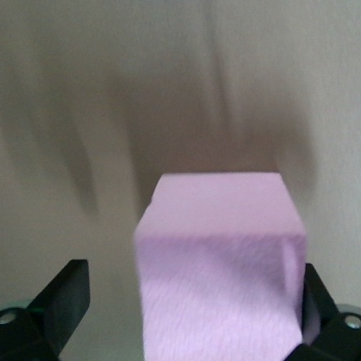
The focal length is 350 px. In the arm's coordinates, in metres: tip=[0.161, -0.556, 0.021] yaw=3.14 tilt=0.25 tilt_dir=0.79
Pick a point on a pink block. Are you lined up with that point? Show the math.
Pink block: at (220, 275)
Where the gripper would land: (192, 280)
Error right in the picture ~ 0.019 m
Error up in the picture ~ 0.028 m
Picture right, in the arm's axes = (cos(yaw), sin(yaw)) = (cos(3.14), sin(3.14)) = (-1.000, 0.002)
Picture up, in the arm's axes = (-sin(yaw), cos(yaw)) = (-0.002, -1.000)
Move = error right * picture right + error up * picture up = 0.019 * (-1.000, 0.002) + 0.028 * (-0.002, -1.000) = (-0.019, -0.028) m
Target = tip + move = (0.161, -0.556) + (-0.019, -0.028) = (0.142, -0.584) m
Length of the move = sqrt((-0.019)**2 + (-0.028)**2) = 0.034 m
Lined up (within 0.02 m)? 0.034 >= 0.02, so no
